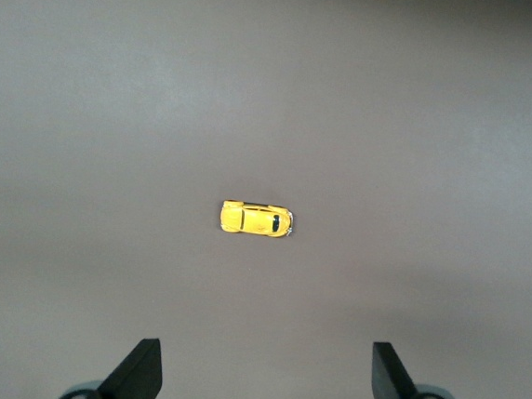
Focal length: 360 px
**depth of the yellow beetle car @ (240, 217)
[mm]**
approx. 531 mm

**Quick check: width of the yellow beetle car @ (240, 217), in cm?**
approx. 4.4 cm

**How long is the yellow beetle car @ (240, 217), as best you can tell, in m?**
approx. 0.108 m

